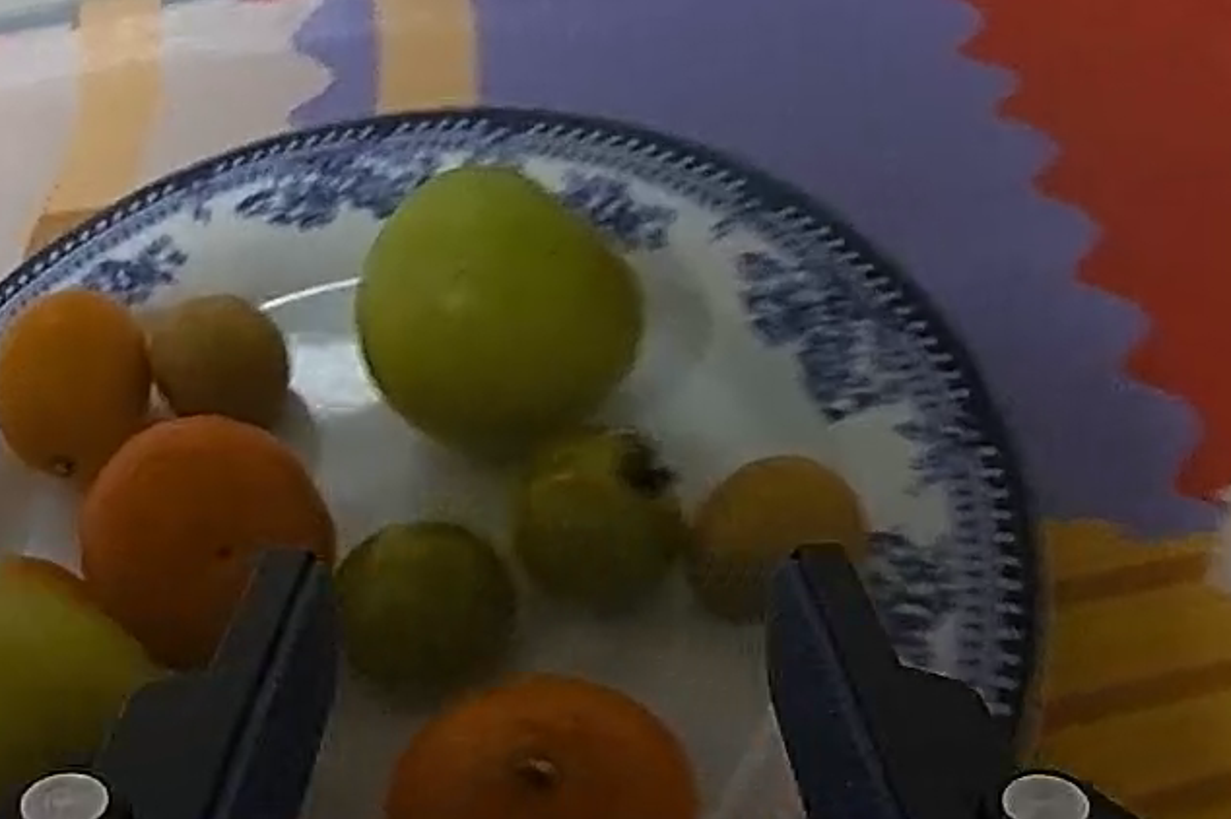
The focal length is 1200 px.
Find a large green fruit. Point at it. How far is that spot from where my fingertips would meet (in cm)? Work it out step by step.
Where the fingertips would meet: pixel (560, 583), depth ≈ 12.9 cm
Large green fruit: pixel (496, 313), depth ≈ 19.1 cm
Ahead = object depth - fingertip depth = 19.1 - 12.9 = 6.2 cm
Right of the fingertips ≈ -1.0 cm
Down from the fingertips ≈ -2.7 cm
Straight-line distance = √(ahead² + right² + down²) = √(6.2² + (-1.0)² + (-2.7)²) = 6.8 cm
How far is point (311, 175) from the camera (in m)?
0.27
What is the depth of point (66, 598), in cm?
15.0
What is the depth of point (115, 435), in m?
0.21
